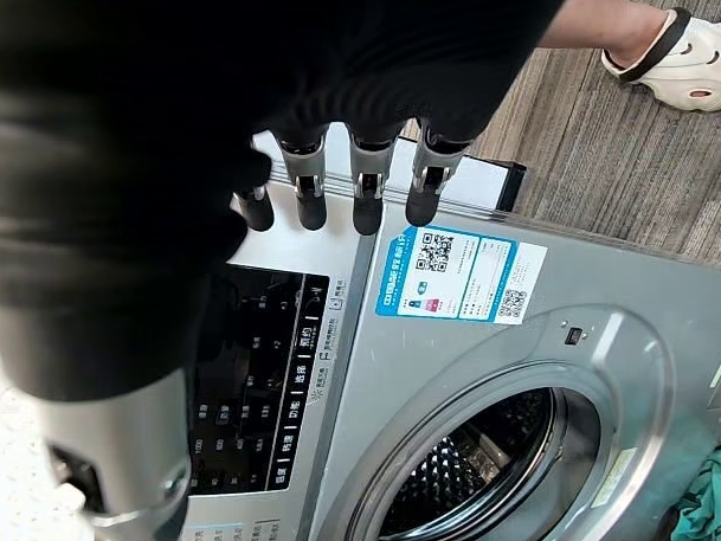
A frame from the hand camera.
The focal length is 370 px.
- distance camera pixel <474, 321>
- 11 in from the camera.
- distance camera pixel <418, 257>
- 10 in from the camera.
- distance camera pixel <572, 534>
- 19 in from the camera.
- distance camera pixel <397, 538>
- 16 in from the camera.
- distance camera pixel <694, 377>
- 16 in from the camera.
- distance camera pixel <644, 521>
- 19 in from the camera.
